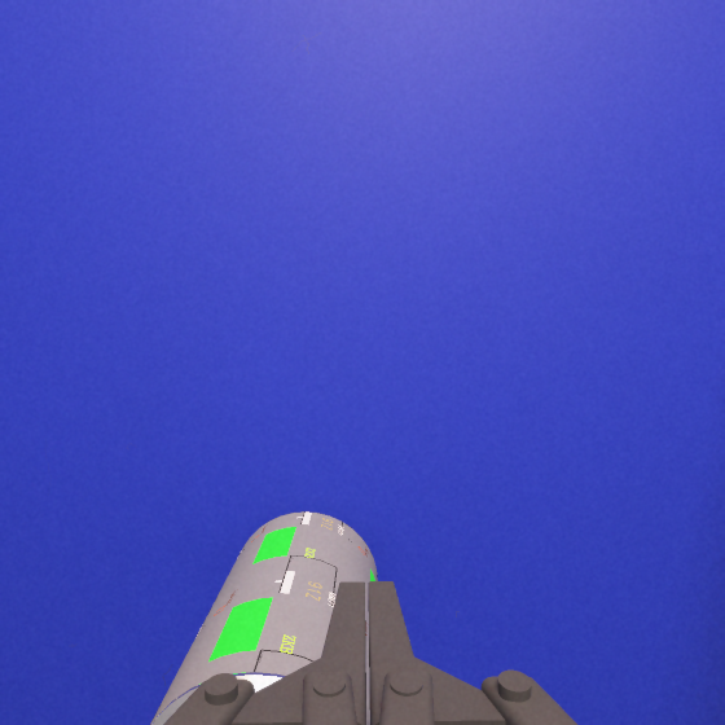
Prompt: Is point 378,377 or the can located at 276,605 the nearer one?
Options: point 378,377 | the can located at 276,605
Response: the can located at 276,605

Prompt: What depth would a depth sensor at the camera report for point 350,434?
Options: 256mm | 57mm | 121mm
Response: 256mm

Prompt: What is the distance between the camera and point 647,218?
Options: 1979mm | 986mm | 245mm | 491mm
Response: 245mm

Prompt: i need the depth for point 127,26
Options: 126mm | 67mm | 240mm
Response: 240mm

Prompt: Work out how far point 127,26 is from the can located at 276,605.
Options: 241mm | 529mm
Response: 241mm

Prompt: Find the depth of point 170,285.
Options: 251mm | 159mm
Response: 251mm

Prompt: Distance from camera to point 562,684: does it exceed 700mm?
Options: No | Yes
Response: No

